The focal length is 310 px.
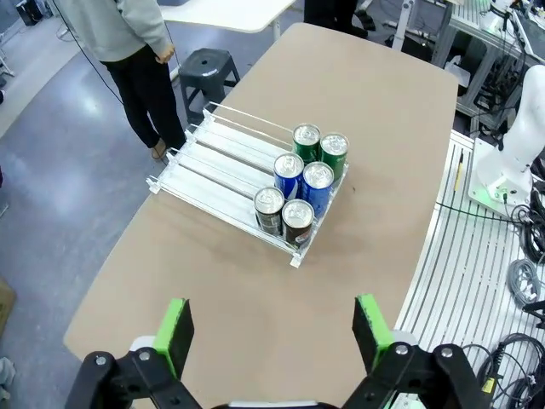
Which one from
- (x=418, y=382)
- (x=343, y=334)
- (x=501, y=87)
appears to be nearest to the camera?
(x=418, y=382)

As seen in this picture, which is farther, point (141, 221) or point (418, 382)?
point (141, 221)

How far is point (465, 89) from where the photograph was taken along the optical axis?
1659 millimetres

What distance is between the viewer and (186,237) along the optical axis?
24.49 inches

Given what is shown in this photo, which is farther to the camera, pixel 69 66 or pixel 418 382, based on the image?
pixel 69 66

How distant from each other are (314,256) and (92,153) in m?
1.926

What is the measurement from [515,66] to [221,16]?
253.4 centimetres

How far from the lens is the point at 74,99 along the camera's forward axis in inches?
85.80

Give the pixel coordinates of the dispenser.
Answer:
(213,165)

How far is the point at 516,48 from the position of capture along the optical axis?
1136mm

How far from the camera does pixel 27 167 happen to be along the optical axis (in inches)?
74.09

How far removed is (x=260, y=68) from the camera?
2.739 feet

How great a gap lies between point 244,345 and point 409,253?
373 millimetres

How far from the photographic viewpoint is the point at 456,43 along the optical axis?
5.838 feet

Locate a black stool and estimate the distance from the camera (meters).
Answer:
(207,64), 1.562 meters

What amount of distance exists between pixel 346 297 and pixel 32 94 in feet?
11.378

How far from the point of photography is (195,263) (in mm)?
597

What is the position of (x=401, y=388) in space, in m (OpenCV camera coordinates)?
(0.044, 0.062, 0.085)

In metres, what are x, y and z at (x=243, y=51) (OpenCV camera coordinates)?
(-0.247, -1.264, 2.267)
